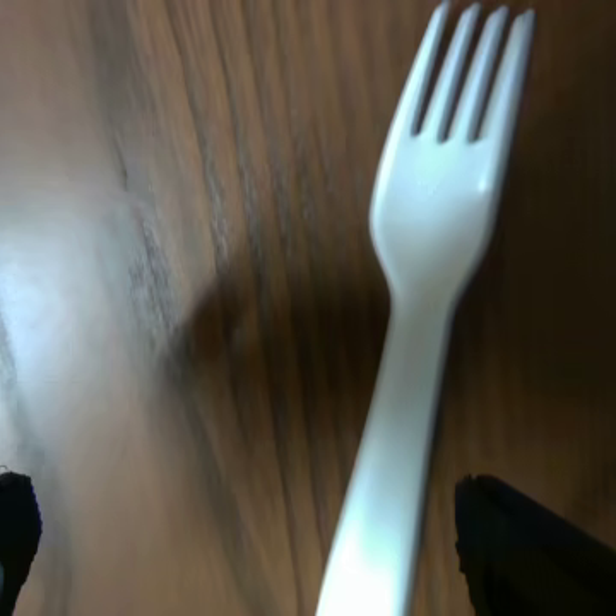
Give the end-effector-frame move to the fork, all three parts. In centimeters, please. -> Relative to the gripper's fingertips, the fork is positioned 5 centimetres right, 5 centimetres up and 5 centimetres forward.
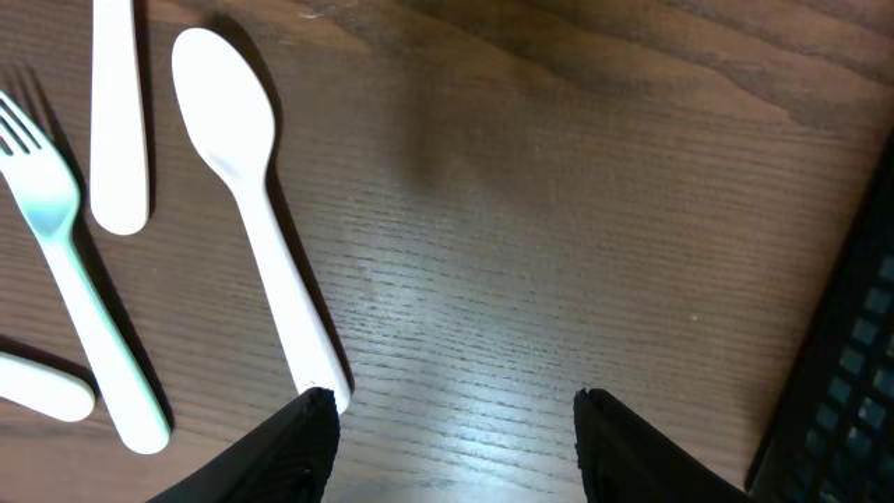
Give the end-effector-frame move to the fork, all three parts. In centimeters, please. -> Relative to the gripper's fingertips, the fork is positioned 16 centimetres left, 2 centimetres up and 10 centimetres forward.
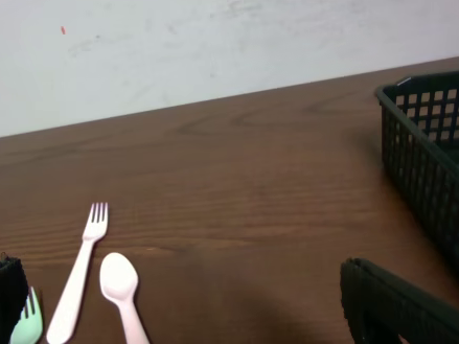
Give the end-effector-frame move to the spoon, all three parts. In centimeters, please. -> Relative to the gripper's fingertips, the spoon is positioned 5 centimetres left, 16 centimetres down and 15 centimetres forward.
